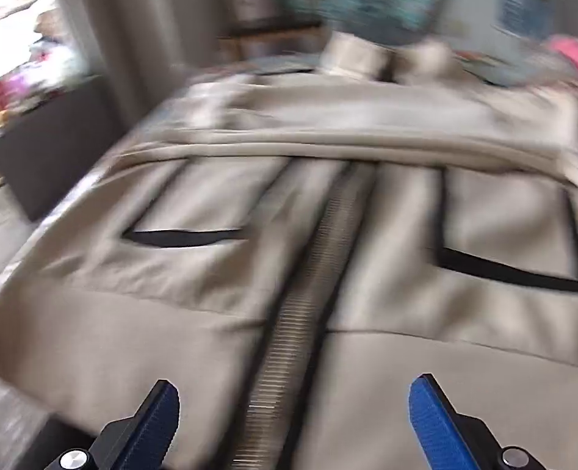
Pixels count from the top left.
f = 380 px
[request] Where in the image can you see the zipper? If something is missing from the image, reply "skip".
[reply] (301, 325)
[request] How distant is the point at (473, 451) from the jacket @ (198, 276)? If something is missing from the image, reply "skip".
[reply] approximately 18.4 cm
